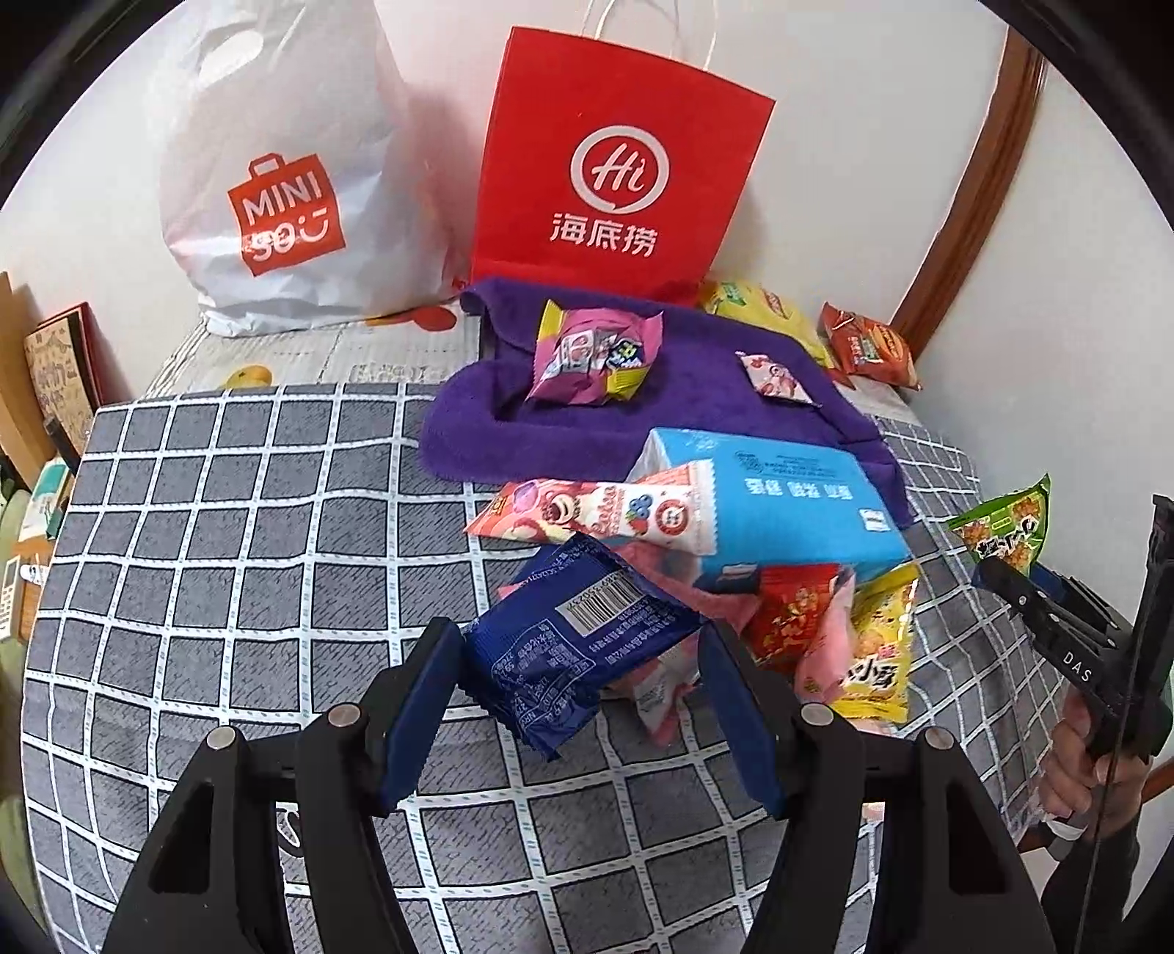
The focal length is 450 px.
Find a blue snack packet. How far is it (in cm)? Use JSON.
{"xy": [585, 621], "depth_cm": 11.3}
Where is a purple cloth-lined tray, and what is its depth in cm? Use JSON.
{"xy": [483, 432], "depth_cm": 22.8}
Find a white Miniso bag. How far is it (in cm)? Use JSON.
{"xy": [295, 207], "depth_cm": 23.0}
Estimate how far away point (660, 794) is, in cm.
16.1
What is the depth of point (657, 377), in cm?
35.9
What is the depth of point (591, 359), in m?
0.273
